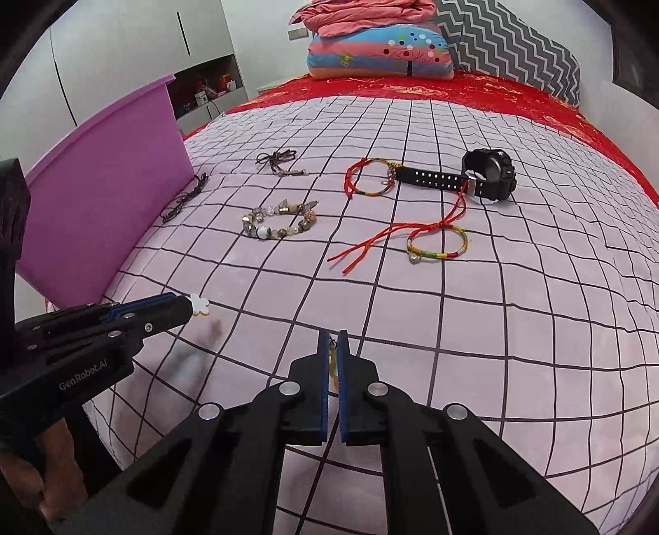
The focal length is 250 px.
**Question:** Is point (403, 394) at less than 0.19 m from the camera? Answer yes or no.
**Answer:** Yes.

**Question:** When you look at this picture and think about how far things are from the camera, which would you say is nearer, point (433, 434) or point (259, 180)?
**Answer:** Point (433, 434).

**Question:** Point (240, 458) vs point (308, 138), which is nearer the lens?
**Answer:** Point (240, 458).

**Question:** Estimate the true distance between point (417, 332) and point (433, 434). I need it in m.
**Answer:** About 0.091 m.

